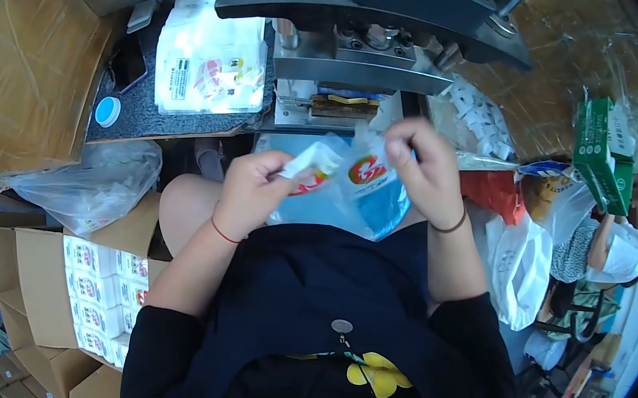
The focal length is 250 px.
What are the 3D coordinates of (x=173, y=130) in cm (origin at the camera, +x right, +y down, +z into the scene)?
(-24.3, -11.4, 35.5)

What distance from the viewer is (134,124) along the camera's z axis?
1.147ft

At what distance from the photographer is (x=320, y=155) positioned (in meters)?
0.28

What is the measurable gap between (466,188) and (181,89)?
2.996 ft

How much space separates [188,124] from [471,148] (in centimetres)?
50.8

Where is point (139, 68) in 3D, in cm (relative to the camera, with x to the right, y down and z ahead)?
(-38.5, -28.3, 38.2)

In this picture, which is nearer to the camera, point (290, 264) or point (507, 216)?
point (290, 264)

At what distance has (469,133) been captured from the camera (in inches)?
16.12

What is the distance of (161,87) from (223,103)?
12.2 cm

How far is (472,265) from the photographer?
0.29 m

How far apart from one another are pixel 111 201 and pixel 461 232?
796 millimetres

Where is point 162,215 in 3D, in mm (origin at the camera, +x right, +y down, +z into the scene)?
(-323, 38, 446)

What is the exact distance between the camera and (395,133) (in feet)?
0.75

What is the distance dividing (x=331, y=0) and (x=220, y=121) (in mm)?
305

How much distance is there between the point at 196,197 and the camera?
1.457 ft

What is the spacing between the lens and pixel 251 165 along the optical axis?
10.88 inches

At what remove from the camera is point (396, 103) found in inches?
16.05

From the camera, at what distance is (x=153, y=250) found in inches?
24.76

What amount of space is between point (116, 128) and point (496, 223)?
1149 mm
